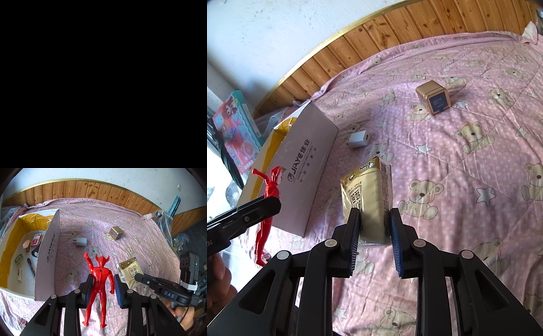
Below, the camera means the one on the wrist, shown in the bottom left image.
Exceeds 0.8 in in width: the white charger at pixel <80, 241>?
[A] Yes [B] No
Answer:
A
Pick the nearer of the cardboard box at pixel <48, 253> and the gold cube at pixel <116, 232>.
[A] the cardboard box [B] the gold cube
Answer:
A
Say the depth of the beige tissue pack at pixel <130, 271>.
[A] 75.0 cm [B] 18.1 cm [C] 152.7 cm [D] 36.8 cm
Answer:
B
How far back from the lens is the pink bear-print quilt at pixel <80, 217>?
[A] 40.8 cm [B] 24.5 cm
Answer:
A
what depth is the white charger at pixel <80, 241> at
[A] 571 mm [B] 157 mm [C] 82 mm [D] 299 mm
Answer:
D
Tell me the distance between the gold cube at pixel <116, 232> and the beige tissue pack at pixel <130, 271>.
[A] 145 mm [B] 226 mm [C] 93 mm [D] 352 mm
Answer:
B
